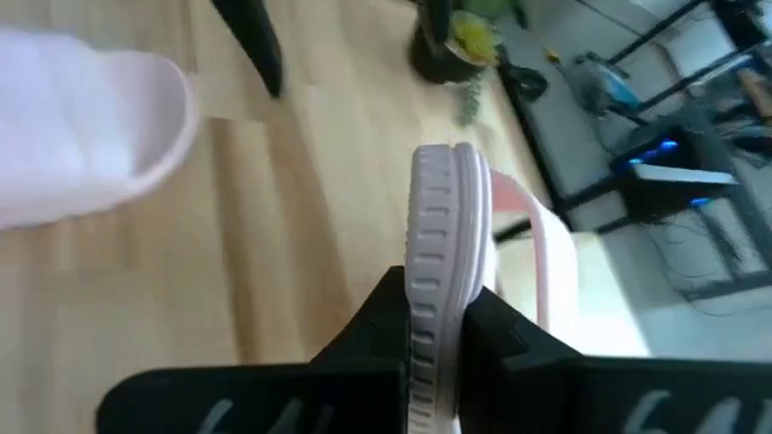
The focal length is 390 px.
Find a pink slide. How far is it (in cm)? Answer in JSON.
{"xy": [100, 112], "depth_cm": 21.2}
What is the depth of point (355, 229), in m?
0.332
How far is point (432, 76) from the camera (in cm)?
46.1
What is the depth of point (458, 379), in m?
0.084
